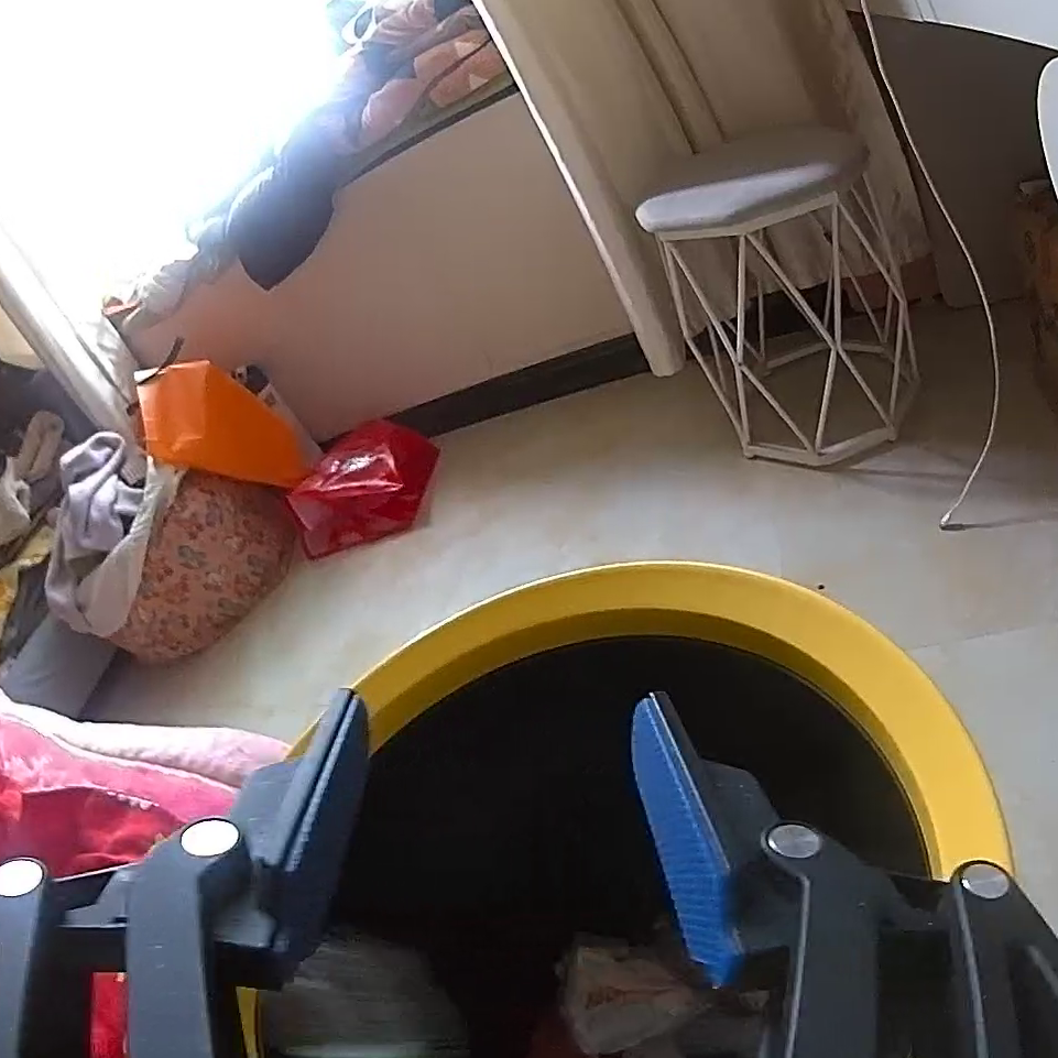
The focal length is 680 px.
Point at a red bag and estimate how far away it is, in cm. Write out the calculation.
Location: (368, 488)
Endpoints: (290, 510), (437, 457)
Apparent size = √((437 - 290)² + (510 - 457)²) = 156 px
Physical size ≈ 37.2 cm
Distance = focal length × physical size / apparent size = 680 × 37.2 / 156 = 162.2 cm
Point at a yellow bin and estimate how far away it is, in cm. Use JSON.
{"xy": [765, 617], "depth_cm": 20.6}
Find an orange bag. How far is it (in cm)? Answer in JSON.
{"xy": [208, 423], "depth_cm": 144.0}
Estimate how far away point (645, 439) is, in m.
1.25
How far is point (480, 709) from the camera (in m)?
0.28
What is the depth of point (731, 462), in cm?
108.1
